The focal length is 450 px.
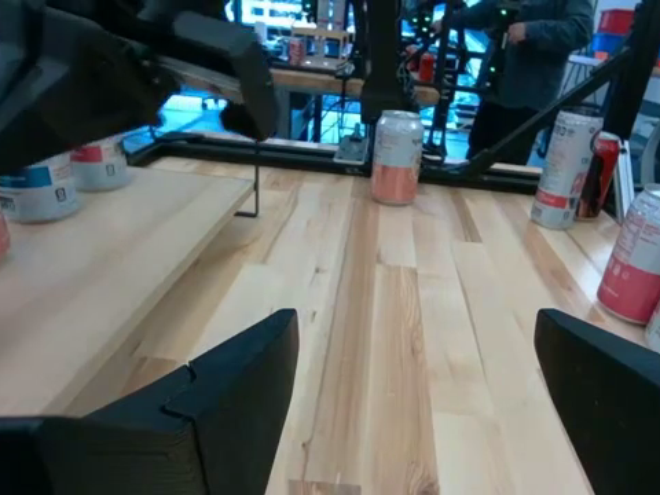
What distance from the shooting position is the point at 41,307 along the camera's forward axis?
0.300m

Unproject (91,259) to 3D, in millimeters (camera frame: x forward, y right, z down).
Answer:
(355, -179, 9)

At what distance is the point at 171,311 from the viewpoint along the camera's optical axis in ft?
1.230

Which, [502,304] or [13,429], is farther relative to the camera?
[502,304]

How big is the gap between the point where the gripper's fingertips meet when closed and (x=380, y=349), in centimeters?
24.3

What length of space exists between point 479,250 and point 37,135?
42.1cm

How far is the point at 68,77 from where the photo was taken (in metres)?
0.214

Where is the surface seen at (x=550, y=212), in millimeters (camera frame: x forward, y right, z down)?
(565, 294, -47)

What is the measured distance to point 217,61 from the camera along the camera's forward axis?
0.212 m

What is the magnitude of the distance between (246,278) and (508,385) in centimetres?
24.7

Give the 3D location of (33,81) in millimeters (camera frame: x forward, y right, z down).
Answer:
(214, -132, -74)

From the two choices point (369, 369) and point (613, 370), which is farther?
point (369, 369)

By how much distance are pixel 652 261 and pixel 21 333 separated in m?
0.458

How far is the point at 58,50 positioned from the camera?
214 millimetres

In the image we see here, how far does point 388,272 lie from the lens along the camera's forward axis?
450 millimetres

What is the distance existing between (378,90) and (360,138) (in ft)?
0.378

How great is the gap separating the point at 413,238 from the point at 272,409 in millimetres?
451

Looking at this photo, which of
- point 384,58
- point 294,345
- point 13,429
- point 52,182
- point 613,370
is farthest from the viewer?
point 384,58

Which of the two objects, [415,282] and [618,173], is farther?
[618,173]

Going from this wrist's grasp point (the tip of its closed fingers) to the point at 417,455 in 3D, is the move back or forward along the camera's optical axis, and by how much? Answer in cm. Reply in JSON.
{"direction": "forward", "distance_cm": 15.0}

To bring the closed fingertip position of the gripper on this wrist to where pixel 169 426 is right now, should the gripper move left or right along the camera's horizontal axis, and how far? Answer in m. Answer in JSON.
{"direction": "left", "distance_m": 0.042}

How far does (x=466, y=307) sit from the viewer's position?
15.70 inches

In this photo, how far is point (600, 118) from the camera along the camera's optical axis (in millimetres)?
516

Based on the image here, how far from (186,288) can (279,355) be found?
337 millimetres

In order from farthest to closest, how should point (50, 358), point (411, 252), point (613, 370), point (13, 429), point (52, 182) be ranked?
point (411, 252), point (52, 182), point (50, 358), point (613, 370), point (13, 429)

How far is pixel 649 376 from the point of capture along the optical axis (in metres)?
0.064

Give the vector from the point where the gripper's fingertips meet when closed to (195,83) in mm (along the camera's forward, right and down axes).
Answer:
(123, -88, -102)
